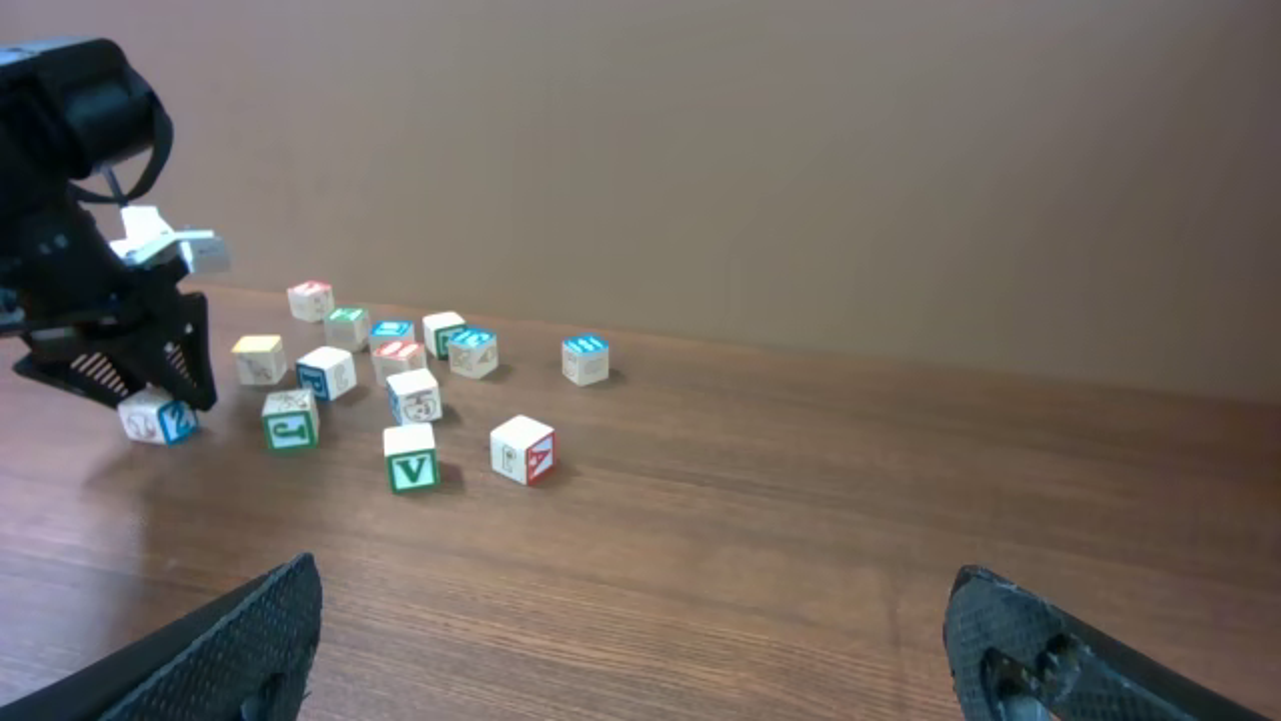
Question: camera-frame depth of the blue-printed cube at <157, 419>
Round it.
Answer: The blue-printed cube at <157, 419> sits about 0.42 m away.

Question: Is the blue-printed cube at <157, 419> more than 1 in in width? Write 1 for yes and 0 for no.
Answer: 1

